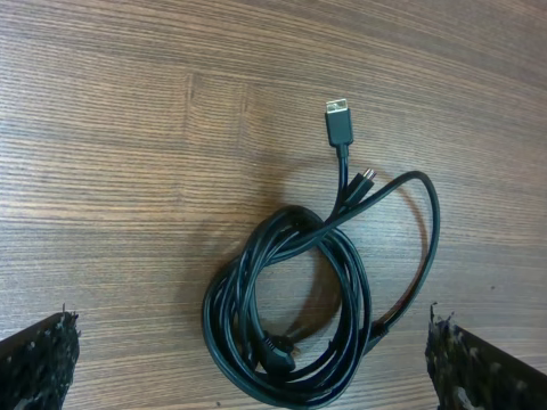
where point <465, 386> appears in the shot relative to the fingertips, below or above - below
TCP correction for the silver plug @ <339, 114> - right: 4.8 centimetres and up: 2.4 centimetres
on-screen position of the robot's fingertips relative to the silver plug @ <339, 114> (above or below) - below
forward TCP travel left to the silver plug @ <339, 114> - 15.1 centimetres
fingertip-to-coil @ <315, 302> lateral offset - right: 4.4 centimetres
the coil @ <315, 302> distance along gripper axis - 15.2 centimetres
